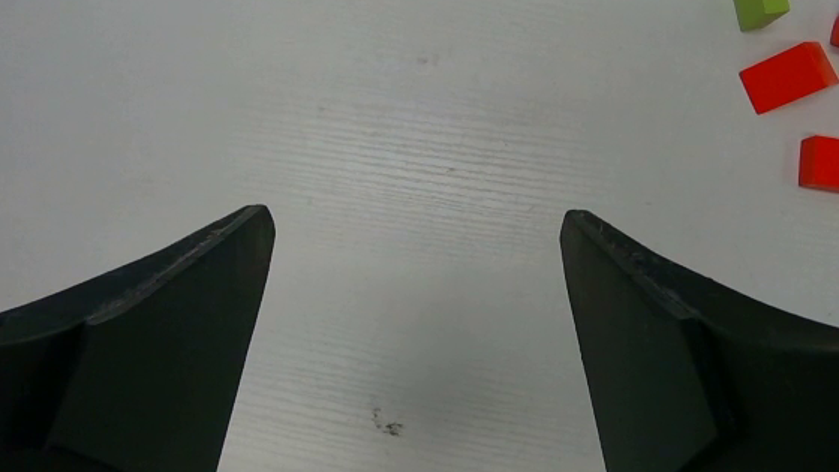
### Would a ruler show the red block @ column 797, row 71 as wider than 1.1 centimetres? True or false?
True

